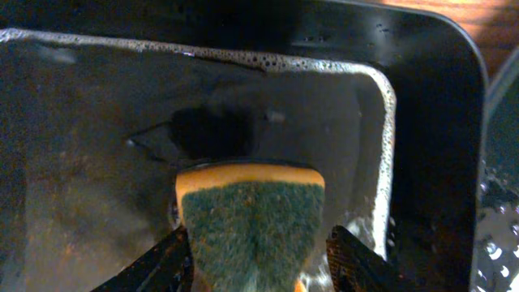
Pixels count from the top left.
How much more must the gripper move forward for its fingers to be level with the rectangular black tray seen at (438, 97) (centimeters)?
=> 2.9
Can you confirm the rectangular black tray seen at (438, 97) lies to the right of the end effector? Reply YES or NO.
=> YES
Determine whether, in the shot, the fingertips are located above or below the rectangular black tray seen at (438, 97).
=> below
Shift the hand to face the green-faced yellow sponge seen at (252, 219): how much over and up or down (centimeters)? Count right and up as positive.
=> -0.2, +1.7
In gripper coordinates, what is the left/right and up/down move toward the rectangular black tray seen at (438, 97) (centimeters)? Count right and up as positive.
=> +7.0, +4.5
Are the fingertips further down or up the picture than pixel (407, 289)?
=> up
